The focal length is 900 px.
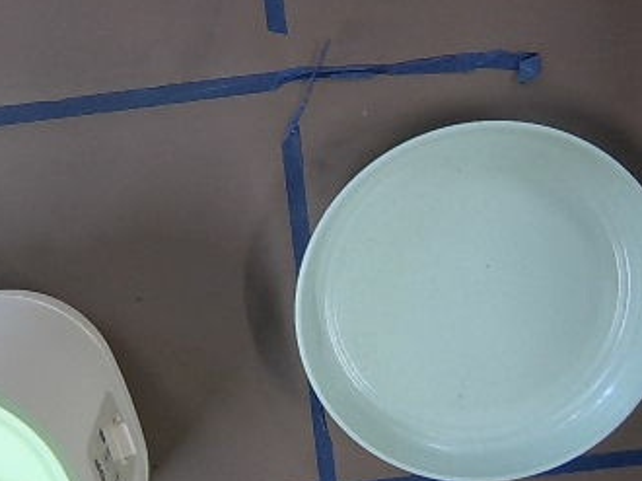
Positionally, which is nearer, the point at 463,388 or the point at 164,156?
the point at 164,156

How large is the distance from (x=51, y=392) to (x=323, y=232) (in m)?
0.160

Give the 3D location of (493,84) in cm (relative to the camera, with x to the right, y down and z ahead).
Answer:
(8.9, -8.1, 46.9)

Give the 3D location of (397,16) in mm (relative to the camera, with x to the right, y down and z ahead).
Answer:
(39, -114, 457)

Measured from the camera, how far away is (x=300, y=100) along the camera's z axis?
467 mm

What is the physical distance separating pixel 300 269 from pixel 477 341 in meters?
0.104

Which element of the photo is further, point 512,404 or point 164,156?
point 512,404

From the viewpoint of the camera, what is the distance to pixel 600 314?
1.622 ft

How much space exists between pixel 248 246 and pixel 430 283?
3.95 inches

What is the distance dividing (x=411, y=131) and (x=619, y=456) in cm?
22.6

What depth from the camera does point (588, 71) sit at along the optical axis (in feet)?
1.540

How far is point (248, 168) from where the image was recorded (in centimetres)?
47.5

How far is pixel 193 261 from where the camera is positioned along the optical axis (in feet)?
1.599

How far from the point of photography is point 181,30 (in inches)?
17.87

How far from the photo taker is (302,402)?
20.14 inches

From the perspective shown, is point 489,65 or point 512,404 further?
point 512,404

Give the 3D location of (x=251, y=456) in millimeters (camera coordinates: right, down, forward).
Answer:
(-40, 124, 519)

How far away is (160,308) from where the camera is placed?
493 mm

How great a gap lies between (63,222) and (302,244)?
0.129m

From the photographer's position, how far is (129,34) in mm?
453

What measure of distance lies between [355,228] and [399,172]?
3.7 cm
